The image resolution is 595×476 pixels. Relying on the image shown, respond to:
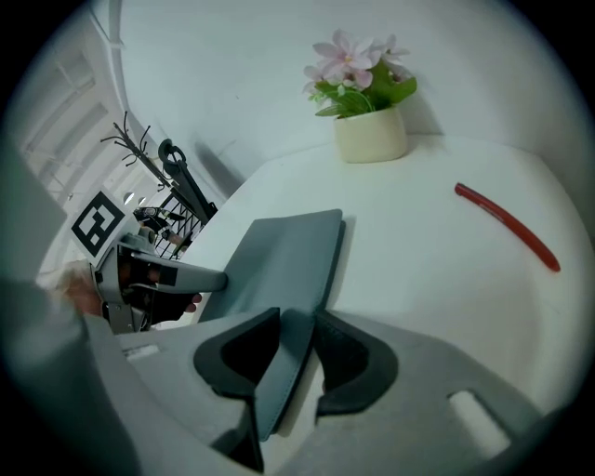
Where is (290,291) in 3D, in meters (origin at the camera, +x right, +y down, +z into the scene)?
(-0.006, 0.049, 0.124)

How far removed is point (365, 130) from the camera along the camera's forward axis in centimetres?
16.6

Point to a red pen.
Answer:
(508, 225)

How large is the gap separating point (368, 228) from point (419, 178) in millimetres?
108

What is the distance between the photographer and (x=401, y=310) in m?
0.082

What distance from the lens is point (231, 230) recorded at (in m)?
0.287

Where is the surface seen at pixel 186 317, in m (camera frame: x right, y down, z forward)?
(-0.197, 0.141, 0.191)

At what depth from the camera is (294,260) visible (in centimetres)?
13.7

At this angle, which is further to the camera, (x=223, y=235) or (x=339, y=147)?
(x=223, y=235)

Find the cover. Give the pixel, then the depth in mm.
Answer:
[284,250], 148 mm

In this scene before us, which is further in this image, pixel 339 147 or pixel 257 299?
pixel 339 147

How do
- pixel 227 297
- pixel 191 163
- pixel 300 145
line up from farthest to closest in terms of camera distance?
pixel 191 163, pixel 300 145, pixel 227 297

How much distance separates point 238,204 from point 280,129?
27.5 centimetres

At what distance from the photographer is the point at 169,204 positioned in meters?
2.330

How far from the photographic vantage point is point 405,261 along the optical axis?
0.101 meters

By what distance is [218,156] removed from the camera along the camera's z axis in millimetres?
697

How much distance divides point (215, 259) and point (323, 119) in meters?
0.415

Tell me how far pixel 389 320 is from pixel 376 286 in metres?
0.028

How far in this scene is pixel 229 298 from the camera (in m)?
0.150
